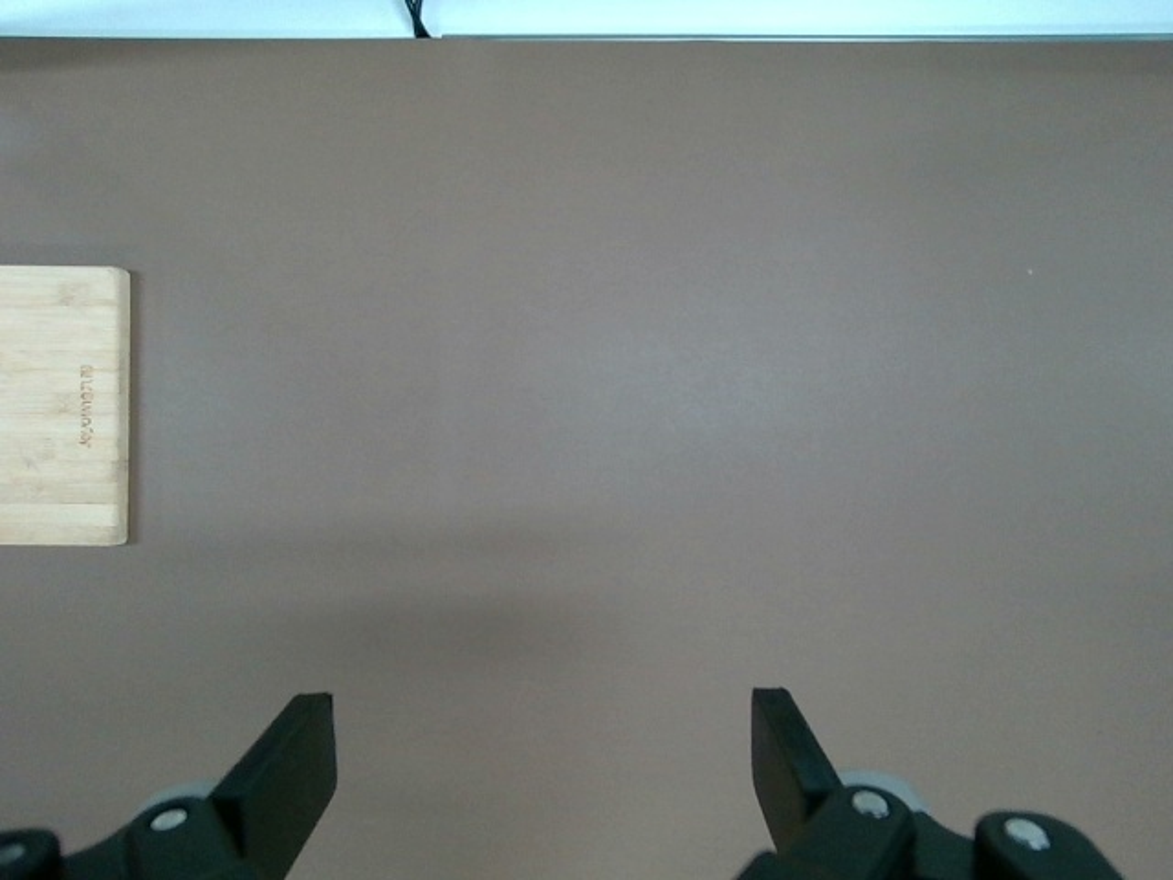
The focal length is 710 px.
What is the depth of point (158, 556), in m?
0.617
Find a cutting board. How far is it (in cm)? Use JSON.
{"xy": [63, 312], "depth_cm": 59.6}
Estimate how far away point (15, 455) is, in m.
0.597
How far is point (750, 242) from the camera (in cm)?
61.6
